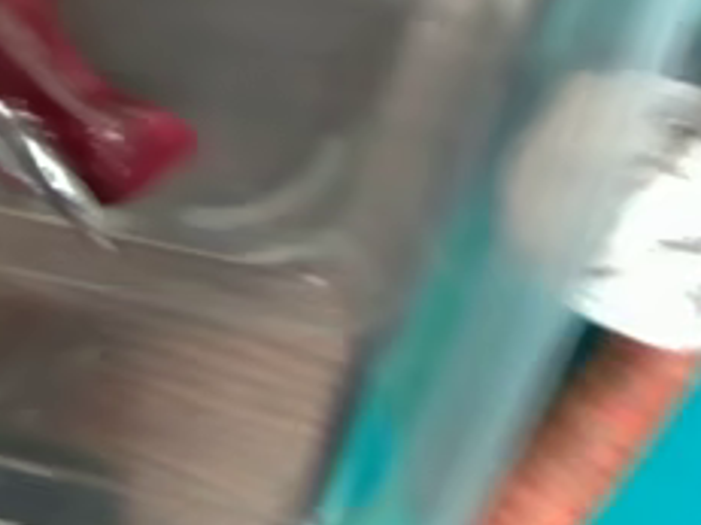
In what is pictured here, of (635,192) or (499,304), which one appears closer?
(635,192)

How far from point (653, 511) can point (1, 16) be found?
19.9cm

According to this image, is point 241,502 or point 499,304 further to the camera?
point 241,502

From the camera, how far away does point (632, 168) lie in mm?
184

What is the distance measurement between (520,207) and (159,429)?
4.32 inches

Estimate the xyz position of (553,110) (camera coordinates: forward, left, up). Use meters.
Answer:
(0.194, -0.039, 0.030)

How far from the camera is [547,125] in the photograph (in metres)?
0.194

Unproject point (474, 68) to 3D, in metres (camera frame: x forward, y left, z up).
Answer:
(0.216, -0.027, 0.042)

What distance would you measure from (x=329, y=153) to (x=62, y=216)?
0.207 ft

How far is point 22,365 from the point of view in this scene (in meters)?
0.240

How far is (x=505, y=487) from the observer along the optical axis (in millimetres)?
231

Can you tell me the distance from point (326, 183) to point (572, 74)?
0.058 m

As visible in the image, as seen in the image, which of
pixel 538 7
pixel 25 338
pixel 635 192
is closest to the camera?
pixel 635 192

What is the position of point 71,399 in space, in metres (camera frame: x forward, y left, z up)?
(0.244, 0.070, -0.034)

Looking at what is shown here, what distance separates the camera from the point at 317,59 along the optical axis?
214 millimetres

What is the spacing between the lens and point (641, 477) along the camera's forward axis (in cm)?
25.8

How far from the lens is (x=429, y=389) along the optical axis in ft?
0.794

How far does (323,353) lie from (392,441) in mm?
29

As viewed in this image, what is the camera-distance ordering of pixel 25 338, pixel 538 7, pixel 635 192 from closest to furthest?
1. pixel 635 192
2. pixel 538 7
3. pixel 25 338

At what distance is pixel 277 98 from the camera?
216 millimetres

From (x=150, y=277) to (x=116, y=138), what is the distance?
0.121ft

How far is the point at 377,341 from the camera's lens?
0.241 meters
